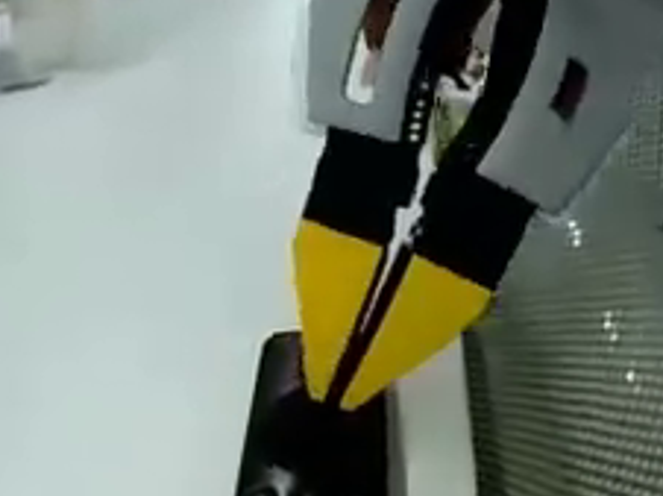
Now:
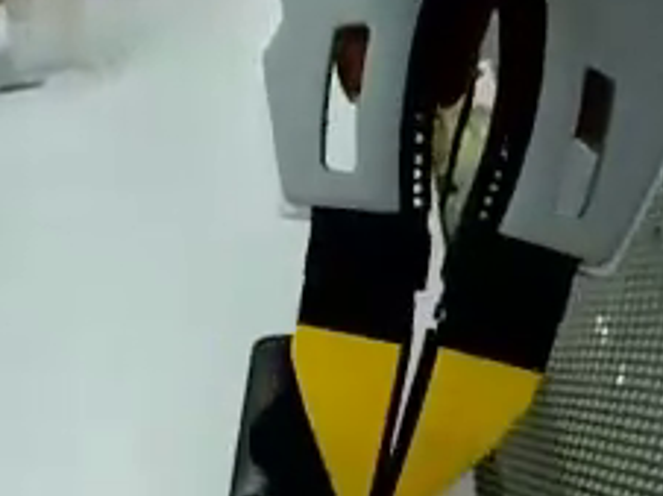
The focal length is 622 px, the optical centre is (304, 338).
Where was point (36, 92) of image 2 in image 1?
[41, 91]
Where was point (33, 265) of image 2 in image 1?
[38, 264]
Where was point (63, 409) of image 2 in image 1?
[67, 408]
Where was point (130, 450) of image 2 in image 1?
[134, 449]
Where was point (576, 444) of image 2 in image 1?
[583, 442]
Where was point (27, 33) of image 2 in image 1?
[32, 33]
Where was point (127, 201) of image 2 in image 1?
[132, 199]
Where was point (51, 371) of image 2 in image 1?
[55, 370]
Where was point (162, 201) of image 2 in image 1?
[167, 198]
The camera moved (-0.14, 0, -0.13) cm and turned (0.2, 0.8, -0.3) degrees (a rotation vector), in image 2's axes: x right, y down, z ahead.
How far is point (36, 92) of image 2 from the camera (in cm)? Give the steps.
Match in image 1: (41, 91)
Lens distortion: too large to triangulate
Estimated depth ~ 50.4 cm
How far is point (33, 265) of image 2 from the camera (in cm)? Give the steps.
Match in image 1: (38, 264)
Lens distortion: too large to triangulate
Estimated depth ~ 25.7 cm
